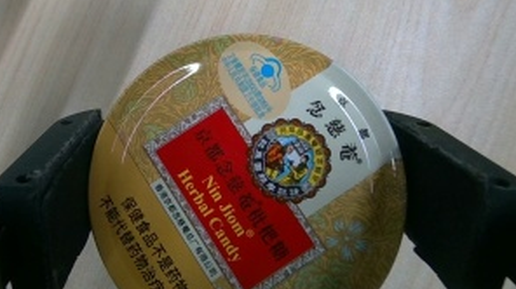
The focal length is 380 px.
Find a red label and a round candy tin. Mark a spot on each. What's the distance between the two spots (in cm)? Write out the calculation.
Red label: pixel (250, 223), depth ~ 7.8 cm
Round candy tin: pixel (248, 181), depth ~ 7.8 cm
Offset in the image plane ~ 0.9 cm
Depth offset = 7.8 - 7.8 = 0.0 cm
Distance = sqrt(offset in the image plane**2 + depth offset**2) = sqrt(0.9**2 + 0.0**2) = 0.9 cm
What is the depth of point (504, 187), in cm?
6.6
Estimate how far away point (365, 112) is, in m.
0.080
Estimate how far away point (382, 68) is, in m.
0.133
